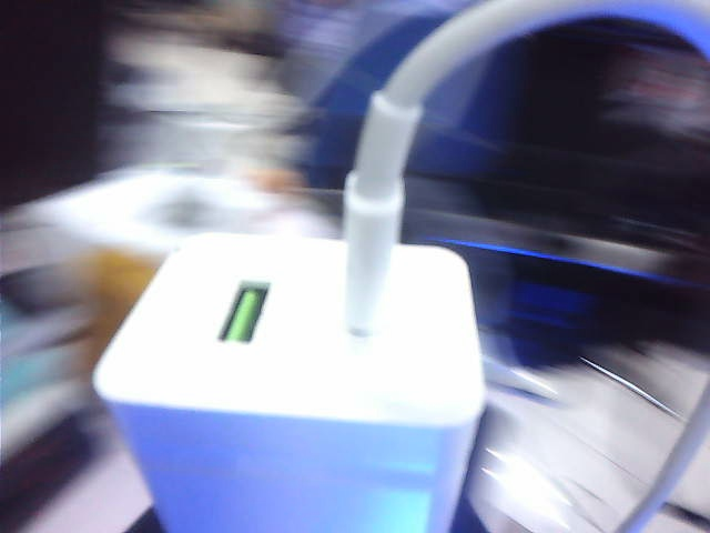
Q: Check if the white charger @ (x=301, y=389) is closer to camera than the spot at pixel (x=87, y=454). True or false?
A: true
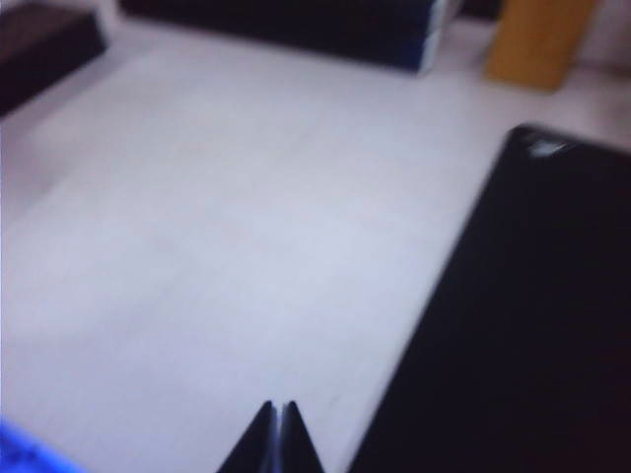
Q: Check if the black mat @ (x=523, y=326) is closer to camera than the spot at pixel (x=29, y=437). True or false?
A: false
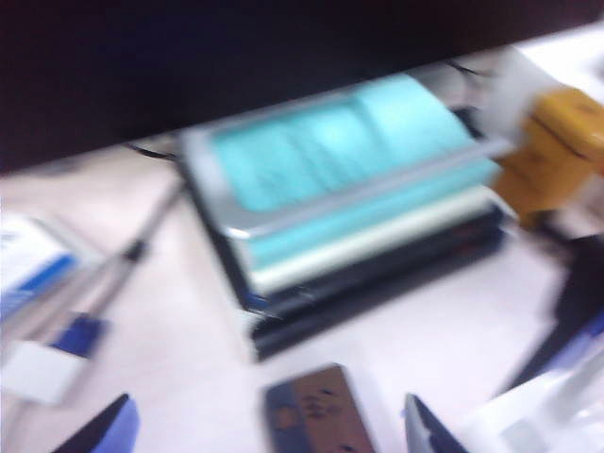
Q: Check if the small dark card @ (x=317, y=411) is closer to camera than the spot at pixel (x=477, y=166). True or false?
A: true
